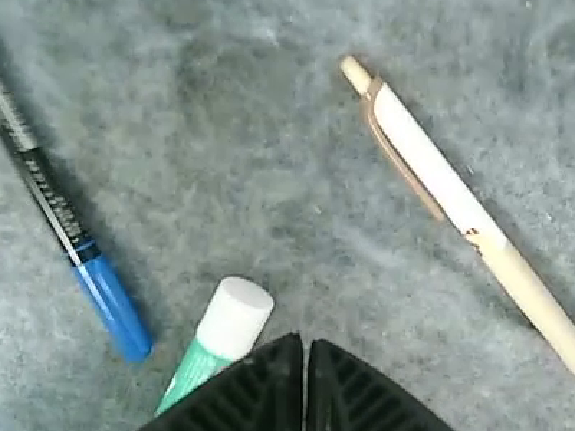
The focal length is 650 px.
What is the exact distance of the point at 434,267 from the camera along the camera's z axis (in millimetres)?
218

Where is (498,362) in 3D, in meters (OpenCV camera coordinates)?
(0.075, 0.053, 0.224)

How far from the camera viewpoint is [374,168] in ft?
0.691

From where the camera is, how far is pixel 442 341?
0.225 meters

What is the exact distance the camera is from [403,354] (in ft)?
0.750

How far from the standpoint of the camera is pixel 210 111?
0.699 feet

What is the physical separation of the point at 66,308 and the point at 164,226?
5.1cm

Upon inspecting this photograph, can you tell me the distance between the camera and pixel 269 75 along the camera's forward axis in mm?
207

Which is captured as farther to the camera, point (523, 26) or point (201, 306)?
point (201, 306)

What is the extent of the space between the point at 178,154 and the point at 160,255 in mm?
37

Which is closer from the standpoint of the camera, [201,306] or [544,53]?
[544,53]

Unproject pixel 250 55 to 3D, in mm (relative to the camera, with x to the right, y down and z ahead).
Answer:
(-11, -49, 206)

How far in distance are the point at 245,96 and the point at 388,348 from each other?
10.0 cm

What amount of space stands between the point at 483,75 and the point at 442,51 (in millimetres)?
15

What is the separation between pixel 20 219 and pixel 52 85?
49 millimetres

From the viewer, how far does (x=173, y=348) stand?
0.796 ft

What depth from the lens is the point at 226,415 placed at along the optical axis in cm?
10.7

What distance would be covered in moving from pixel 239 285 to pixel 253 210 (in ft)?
0.085

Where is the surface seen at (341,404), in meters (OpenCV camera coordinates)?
(0.009, 0.033, 0.112)

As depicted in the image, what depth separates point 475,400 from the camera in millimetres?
230
